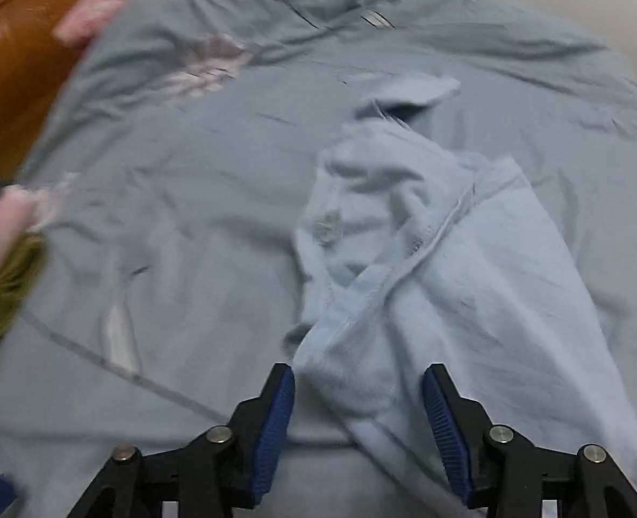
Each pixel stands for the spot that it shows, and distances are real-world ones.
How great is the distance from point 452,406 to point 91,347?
0.743 feet

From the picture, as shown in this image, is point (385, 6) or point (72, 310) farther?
point (385, 6)

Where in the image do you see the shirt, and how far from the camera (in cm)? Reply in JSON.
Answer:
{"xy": [412, 262], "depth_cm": 13.7}

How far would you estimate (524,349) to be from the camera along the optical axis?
0.361 feet

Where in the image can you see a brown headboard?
(8, 31)

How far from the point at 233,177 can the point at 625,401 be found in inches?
11.75

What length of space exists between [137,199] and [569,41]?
0.61 m

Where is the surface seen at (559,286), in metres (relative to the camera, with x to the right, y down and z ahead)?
(0.113, 0.011, 0.125)

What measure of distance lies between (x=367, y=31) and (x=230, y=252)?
48.4 centimetres

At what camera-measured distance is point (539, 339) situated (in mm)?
109

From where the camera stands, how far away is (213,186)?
26.0 centimetres

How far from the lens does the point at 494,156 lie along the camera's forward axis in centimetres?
22.9

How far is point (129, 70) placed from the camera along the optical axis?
1.241 feet

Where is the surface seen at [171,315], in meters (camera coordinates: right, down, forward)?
(-0.094, 0.034, 0.192)

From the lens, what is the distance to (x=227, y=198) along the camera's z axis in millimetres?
247

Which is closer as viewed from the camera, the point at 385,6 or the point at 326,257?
the point at 326,257

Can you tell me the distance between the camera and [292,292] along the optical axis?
183mm

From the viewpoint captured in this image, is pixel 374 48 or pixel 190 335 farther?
pixel 374 48

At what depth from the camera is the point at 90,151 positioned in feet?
1.21
